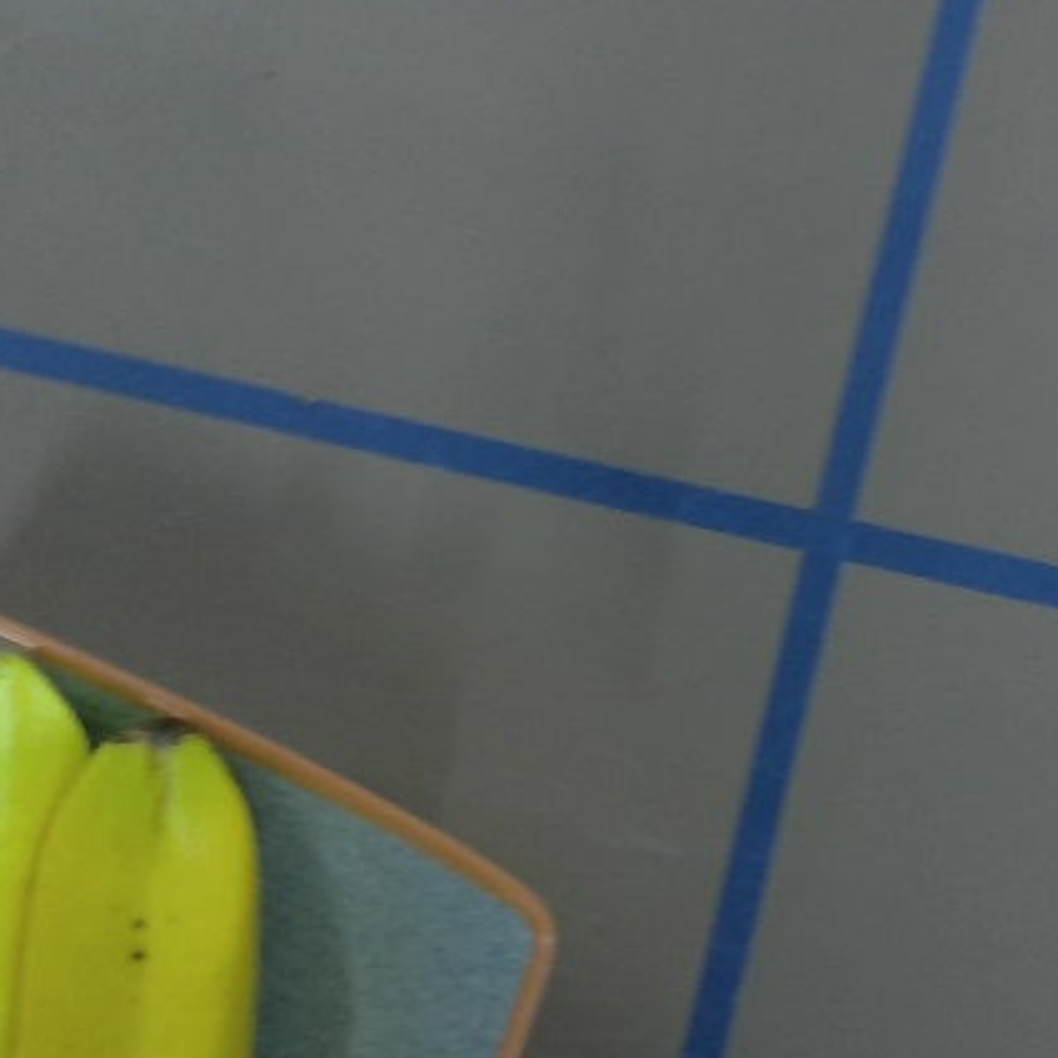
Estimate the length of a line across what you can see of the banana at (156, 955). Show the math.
True span ~ 4.1 cm
Edges: (27, 939), (254, 968)
Span in the image = sqrt((254 - 27)**2 + (968 - 939)**2) = 229 px
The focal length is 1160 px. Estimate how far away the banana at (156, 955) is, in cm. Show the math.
Distance from the camera = focal length * true span / span in the image = 1160 * 4.1 / 229 = 20.8 cm
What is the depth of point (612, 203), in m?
0.288
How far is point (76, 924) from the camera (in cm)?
21.1
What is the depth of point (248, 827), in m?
0.223
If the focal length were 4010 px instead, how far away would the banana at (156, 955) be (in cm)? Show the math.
Distance from the camera = focal length * true span / span in the image = 4010 * 4.1 / 229 = 71.8 cm
